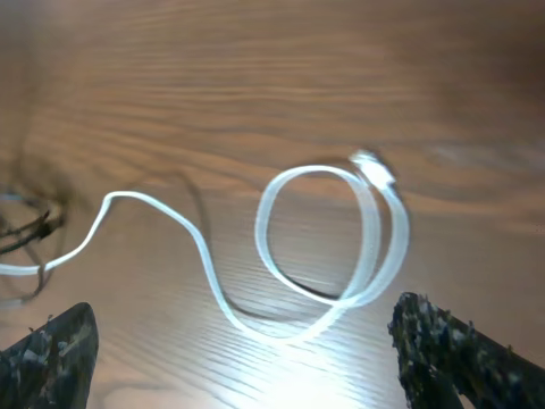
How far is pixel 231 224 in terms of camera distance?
30.6 centimetres

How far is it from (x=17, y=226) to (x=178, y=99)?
0.257 meters

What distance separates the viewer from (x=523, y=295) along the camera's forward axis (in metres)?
0.237

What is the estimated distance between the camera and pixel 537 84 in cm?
23.7

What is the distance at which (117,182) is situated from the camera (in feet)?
1.147

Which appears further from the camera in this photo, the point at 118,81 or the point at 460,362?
the point at 118,81

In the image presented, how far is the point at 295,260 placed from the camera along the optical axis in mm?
287

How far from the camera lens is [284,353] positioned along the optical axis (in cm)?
28.8

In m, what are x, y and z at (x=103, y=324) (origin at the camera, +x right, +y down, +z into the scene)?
(-0.168, 0.120, 0.352)

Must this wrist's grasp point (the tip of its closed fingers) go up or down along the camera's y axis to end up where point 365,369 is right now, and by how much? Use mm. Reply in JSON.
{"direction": "down", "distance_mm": 82}

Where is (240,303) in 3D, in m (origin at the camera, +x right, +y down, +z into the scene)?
(-0.027, 0.082, 0.302)

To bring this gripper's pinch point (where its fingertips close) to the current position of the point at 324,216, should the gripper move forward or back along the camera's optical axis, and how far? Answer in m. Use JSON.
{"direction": "forward", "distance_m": 0.185}

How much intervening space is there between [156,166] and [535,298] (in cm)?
29.6

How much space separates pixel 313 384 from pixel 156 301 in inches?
6.05

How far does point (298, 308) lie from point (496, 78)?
203 millimetres

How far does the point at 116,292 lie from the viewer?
0.348 meters

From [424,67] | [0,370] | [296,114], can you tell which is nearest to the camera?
[0,370]

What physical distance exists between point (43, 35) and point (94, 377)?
0.379 m

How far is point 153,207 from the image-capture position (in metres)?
0.333

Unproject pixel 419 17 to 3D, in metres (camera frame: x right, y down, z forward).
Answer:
(0.099, -0.127, 0.260)

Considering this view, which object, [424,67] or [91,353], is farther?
[424,67]

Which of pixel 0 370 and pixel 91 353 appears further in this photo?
pixel 91 353

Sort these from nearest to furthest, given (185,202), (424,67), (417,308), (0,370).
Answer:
(0,370) < (417,308) < (424,67) < (185,202)

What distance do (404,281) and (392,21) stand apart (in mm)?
181

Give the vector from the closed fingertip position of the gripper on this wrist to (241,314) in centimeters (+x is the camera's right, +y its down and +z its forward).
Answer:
(-1.6, 5.5, 20.7)

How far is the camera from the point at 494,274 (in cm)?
24.3

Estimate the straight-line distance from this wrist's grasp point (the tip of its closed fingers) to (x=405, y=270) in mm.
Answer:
193
